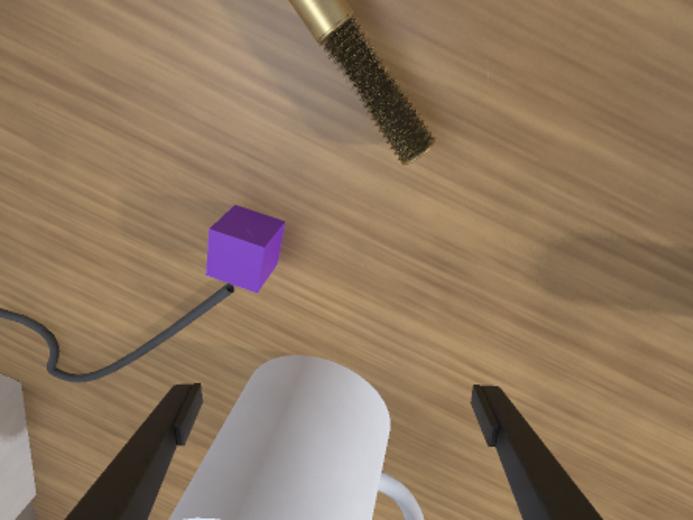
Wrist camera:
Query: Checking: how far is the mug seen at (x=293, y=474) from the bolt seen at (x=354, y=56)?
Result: ~169 mm
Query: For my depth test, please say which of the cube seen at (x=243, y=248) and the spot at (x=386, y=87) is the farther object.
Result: The cube seen at (x=243, y=248)
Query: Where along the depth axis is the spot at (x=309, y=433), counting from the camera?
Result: ~218 mm
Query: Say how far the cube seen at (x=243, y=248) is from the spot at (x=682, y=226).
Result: ~174 mm
